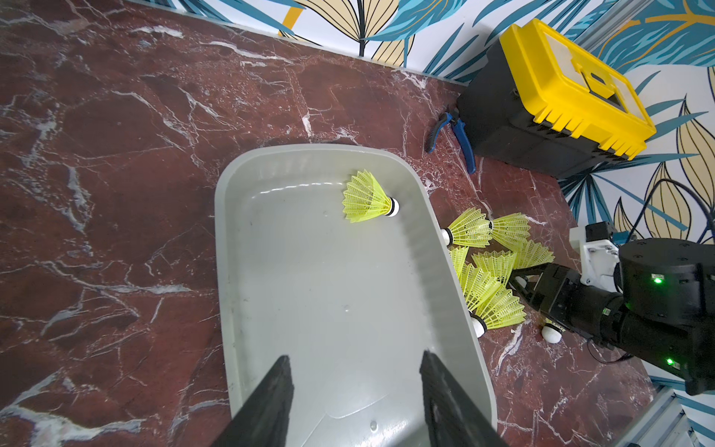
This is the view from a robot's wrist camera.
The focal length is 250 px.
Answer right or left: where is the neon yellow shuttlecock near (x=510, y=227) relative to the tray near (x=339, y=294) in the photo?
Right
So if the arm pushes the gripper 60 centimeters forward, do the fingertips end up past the neon yellow shuttlecock or not?
Yes
After the gripper moves 37 centimeters in its pointing direction, are the fingertips short of the point level with the tray near (x=339, y=294)?
No
